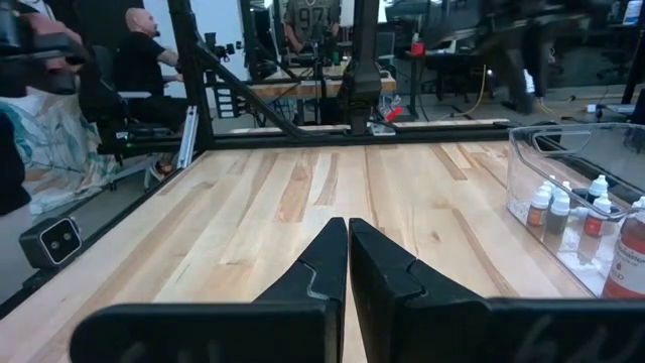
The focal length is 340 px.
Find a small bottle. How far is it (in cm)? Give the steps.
Pixel: (540, 201)
Opposite edges: (533, 226), (544, 186)
Size in the image = sqrt((544 - 533)^2 + (226 - 186)^2) = 41 px
Real size: about 5.1 cm
Depth = focal length * real size / size in the image = 340 * 5.1 / 41 = 42.3 cm
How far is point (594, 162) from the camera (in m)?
0.518
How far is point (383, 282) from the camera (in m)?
0.071
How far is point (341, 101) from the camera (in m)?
0.765
